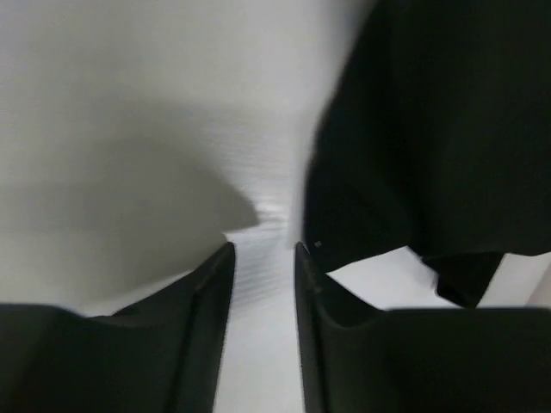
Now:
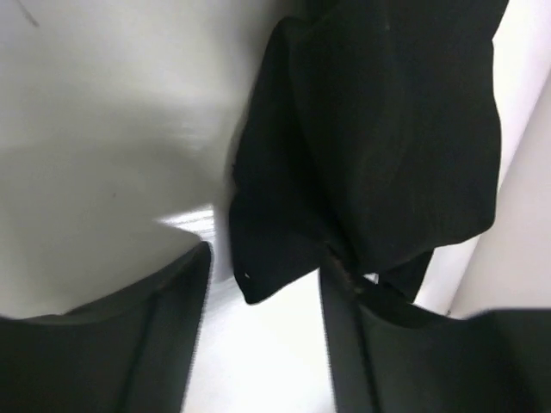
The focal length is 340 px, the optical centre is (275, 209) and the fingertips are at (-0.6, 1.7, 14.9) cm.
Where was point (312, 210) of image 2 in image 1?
[389, 186]
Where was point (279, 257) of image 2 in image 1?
[351, 229]
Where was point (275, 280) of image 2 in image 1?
[343, 255]
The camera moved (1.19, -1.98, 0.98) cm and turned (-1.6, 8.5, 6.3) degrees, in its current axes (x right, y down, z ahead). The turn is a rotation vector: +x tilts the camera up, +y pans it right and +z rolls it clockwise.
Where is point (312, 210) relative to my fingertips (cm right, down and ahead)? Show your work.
Match in image 1: (389, 186)
Lens distortion: small
With the camera's turn undone = (389, 186) rotated by (1.6, -8.5, -6.3) degrees = (332, 168)
Parallax in y = 168 − 210 = -42 px
Pixels from centre = 168 − 209 = -41 px
Depth = (focal length × move down − pixels from centre × move ahead) ÷ parallax = (340 × (-1.98) − (-41) × 0.98) ÷ (-42) = (-673.2 − (-40.18)) ÷ (-42) = -633.02 ÷ (-42) = 15.1 cm
Right of the camera = (x − centre x) × depth ÷ focal length = (312 − 275) × 15.1 ÷ 340 = 1.6 cm
Down from the camera = (y − centre y) × depth ÷ focal length = (210 − 209) × 15.1 ÷ 340 = 0.0 cm
From the fingertips = (right, down, depth) − fingertips = (1.6, 0.0, 15.1) − (-0.6, 1.7, 14.9) = (2.2, -1.7, 0.2) cm
Between the fingers? maybe
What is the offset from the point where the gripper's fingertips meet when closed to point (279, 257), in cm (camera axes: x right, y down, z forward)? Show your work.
Match in image 1: (351, 229)
Lens distortion: small
With the camera's turn undone = (351, 229) rotated by (1.6, -8.5, -6.3) degrees = (301, 214)
Parallax in y = 214 − 257 = -43 px
Pixels from centre = 214 − 209 = 5 px
Depth = (focal length × move down − pixels from centre × move ahead) ÷ parallax = (340 × (-1.98) − 5 × 0.98) ÷ (-43) = (-673.2 − 4.9) ÷ (-43) = -678.1 ÷ (-43) = 15.8 cm
Right of the camera = (x − centre x) × depth ÷ focal length = (279 − 275) × 15.8 ÷ 340 = 0.2 cm
Down from the camera = (y − centre y) × depth ÷ focal length = (257 − 209) × 15.8 ÷ 340 = 2.2 cm
From the fingertips = (right, down, depth) − fingertips = (0.2, 2.2, 15.8) − (-0.6, 1.7, 14.9) = (0.8, 0.5, 0.9) cm
Between the fingers? maybe
